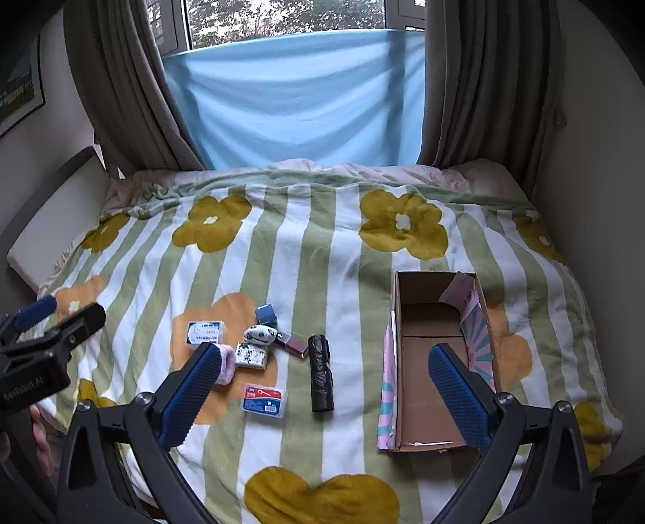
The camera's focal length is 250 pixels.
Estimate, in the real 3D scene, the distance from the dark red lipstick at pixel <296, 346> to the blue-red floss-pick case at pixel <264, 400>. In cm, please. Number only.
11.7
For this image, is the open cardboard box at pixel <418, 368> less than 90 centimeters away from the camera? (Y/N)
Y
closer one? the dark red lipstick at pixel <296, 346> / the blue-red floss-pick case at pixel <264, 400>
blue-red floss-pick case
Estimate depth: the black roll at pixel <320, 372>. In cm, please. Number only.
37.8
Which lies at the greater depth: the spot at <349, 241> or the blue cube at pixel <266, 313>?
spot at <349, 241>
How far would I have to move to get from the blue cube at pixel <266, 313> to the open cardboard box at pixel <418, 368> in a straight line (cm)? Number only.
29.7
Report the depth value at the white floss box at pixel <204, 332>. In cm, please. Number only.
45.0
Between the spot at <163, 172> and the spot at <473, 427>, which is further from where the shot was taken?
spot at <163, 172>
